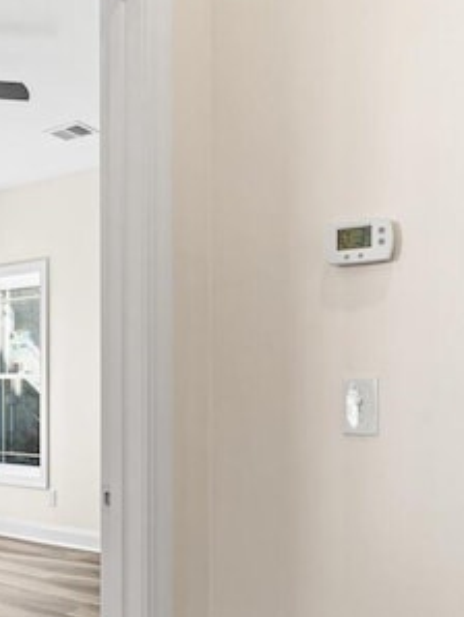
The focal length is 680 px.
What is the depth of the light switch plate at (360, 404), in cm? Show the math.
Endpoints: (360, 378), (361, 436)
Actual size ≈ 12.8 cm
Apparent size = √((361 - 360)² + (436 - 378)²) = 58 px
Distance from the camera = focal length × actual size / apparent size = 680 × 12.8 / 58 = 150.1 cm
